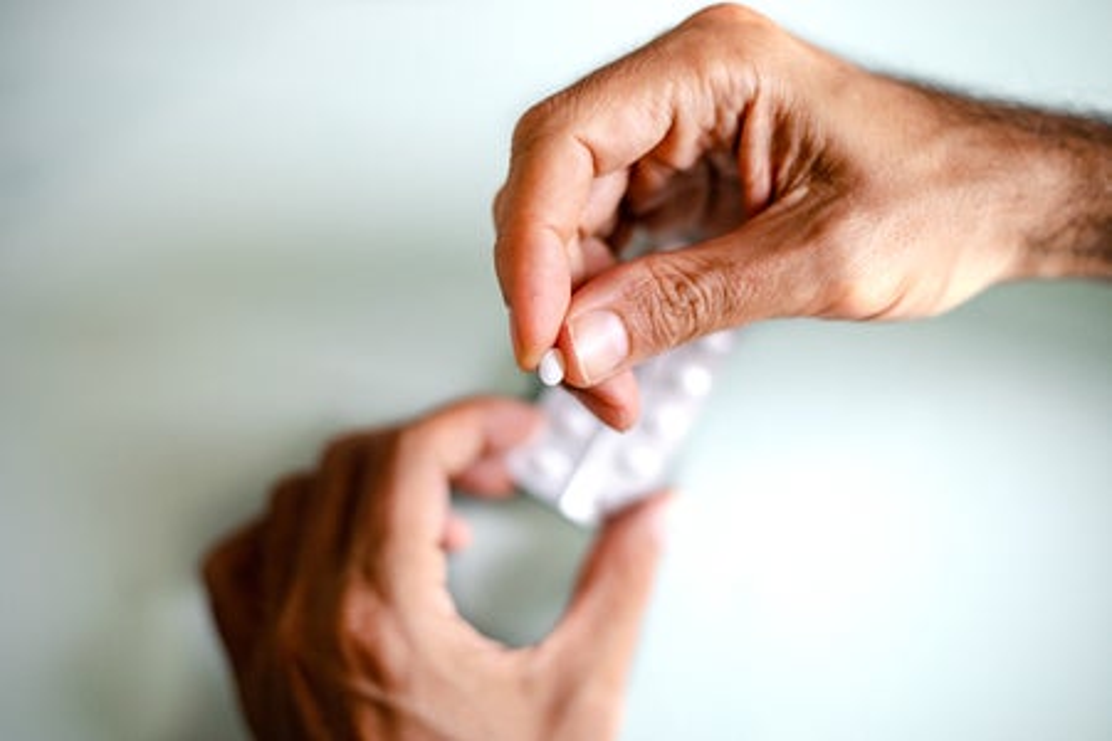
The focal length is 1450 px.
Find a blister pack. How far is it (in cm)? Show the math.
Pixel: (611, 455)
Opposite edges: (537, 497), (732, 344)
Apparent size = √((732 − 537)² + (497 − 344)²) = 248 px
Actual size ≈ 6.5 cm
Depth = focal length × actual size / apparent size = 1450 × 6.5 / 248 = 38.0 cm
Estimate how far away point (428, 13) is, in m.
0.431
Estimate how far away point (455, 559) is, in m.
0.384
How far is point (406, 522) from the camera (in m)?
0.375
